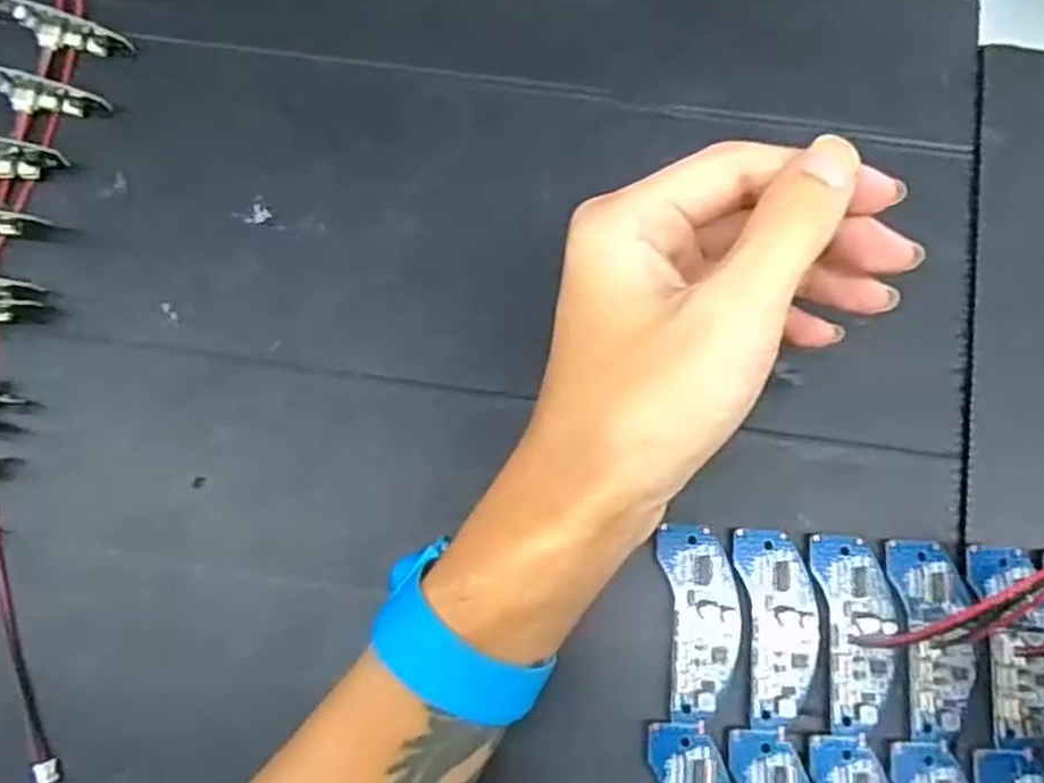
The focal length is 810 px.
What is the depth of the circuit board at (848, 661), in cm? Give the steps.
Endpoints: (841, 535), (865, 736)
True size ≈ 6.8 cm
Size in pixels = √((865 − 841)² + (736 − 535)²) = 202 px
Distance from the camera = focal length × true size / size in pixels = 810 × 6.8 / 202 = 27.3 cm
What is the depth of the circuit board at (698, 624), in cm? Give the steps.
Endpoints: (686, 525), (704, 722)
True size ≈ 6.7 cm
Size in pixels = √((704 − 686)² + (722 − 525)²) = 198 px
Distance from the camera = focal length × true size / size in pixels = 810 × 6.7 / 198 = 27.4 cm
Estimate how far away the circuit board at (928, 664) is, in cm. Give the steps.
Endpoints: (920, 540), (950, 745)
True size ≈ 6.9 cm
Size in pixels = √((950 − 920)² + (745 − 540)²) = 207 px
Distance from the camera = focal length × true size / size in pixels = 810 × 6.9 / 207 = 27.0 cm
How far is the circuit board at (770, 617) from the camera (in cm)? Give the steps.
Endpoints: (768, 530), (790, 727)
True size ≈ 6.7 cm
Size in pixels = √((790 − 768)² + (727 − 530)²) = 198 px
Distance from the camera = focal length × true size / size in pixels = 810 × 6.7 / 198 = 27.4 cm
